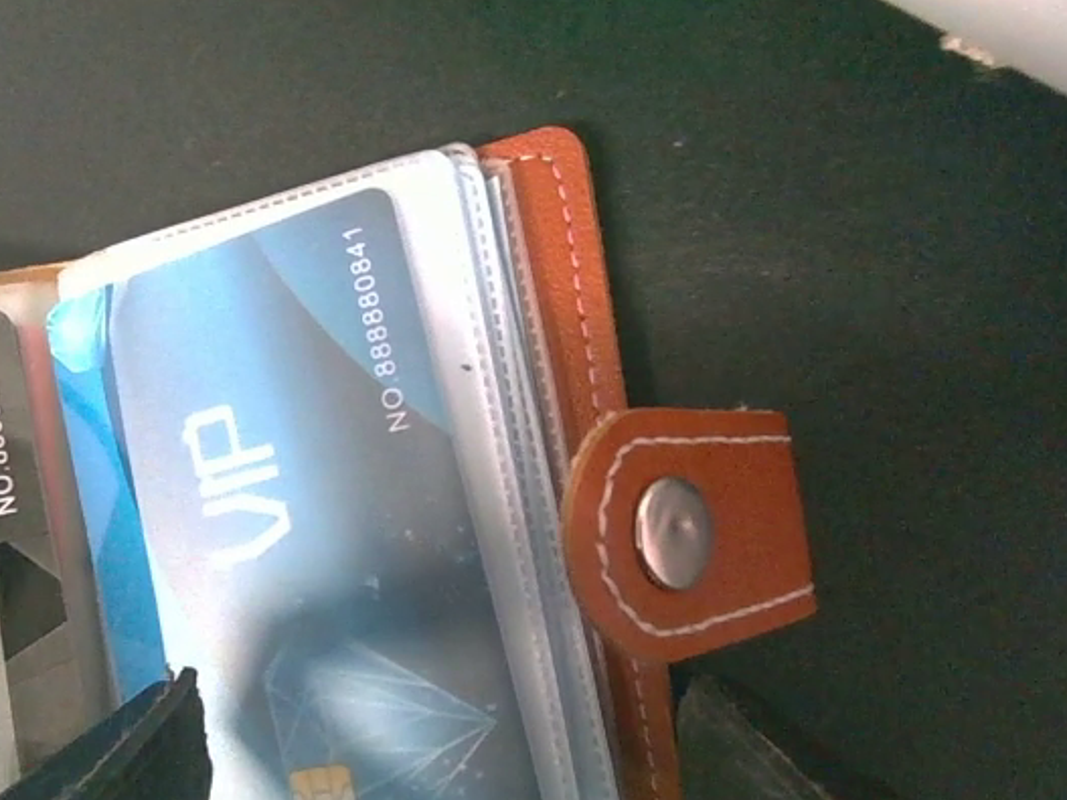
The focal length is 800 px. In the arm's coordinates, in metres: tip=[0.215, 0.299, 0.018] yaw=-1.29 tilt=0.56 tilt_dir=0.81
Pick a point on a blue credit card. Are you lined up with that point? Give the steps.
Blue credit card: pixel (326, 566)
Spot straight below the gripper: (441, 722)
Offset right in the image ≈ -0.013 m
Offset up in the image ≈ 0.018 m
Image right, in the arm's axes = (cos(yaw), sin(yaw)) = (cos(-1.29), sin(-1.29)) = (0.277, -0.961)
Image up, in the arm's axes = (-sin(yaw), cos(yaw)) = (0.961, 0.277)
Move = offset right × image right + offset up × image up = -0.013 × (0.277, -0.961) + 0.018 × (0.961, 0.277) = (0.014, 0.017) m
Goal = tip + move = (0.215, 0.299) + (0.014, 0.017) = (0.229, 0.316) m
Length of the move = √(0.014² + 0.017²) = 0.022 m
Lined up (within 0.02 m)? 0.022 ≥ 0.02, so no
